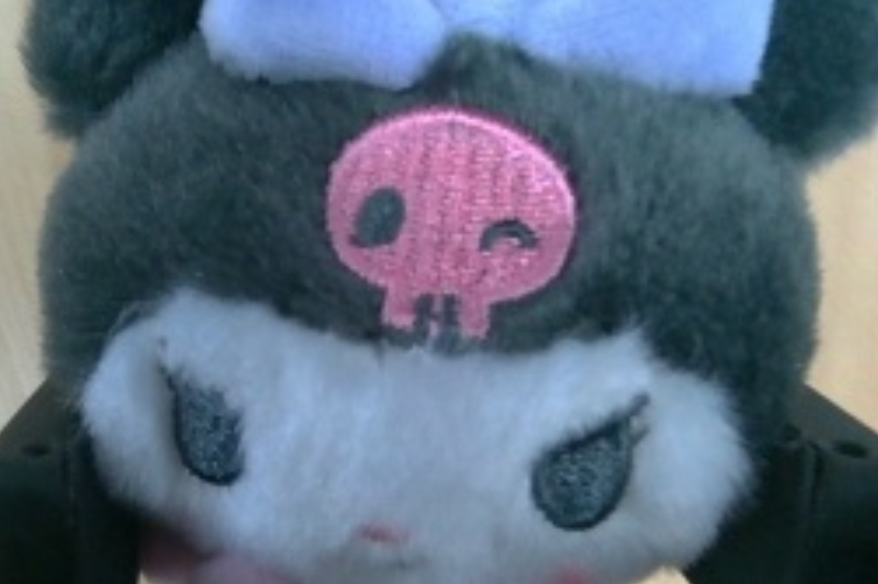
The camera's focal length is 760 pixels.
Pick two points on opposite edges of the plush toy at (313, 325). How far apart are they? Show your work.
Real size ≈ 6.6 cm
Opposite edges: (47, 325), (809, 325)
Size in the image = 809 − 47 = 762 px
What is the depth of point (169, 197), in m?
0.061
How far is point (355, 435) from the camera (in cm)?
6.4
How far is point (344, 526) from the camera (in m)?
0.067
